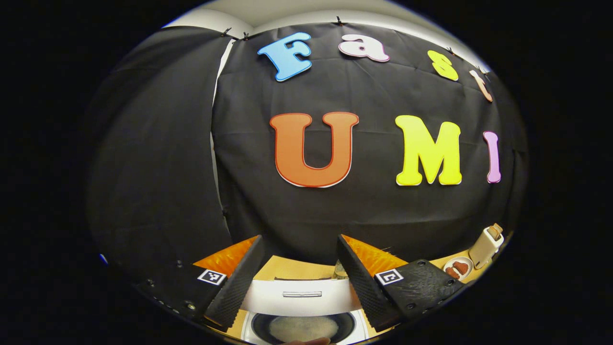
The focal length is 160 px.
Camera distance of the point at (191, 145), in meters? 0.454 meters
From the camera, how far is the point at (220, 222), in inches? 22.3 inches
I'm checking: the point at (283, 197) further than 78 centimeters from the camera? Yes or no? no
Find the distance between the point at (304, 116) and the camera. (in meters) 0.492 meters
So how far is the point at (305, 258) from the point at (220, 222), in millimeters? 404 millimeters
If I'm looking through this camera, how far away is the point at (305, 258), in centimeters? 55.9 centimeters
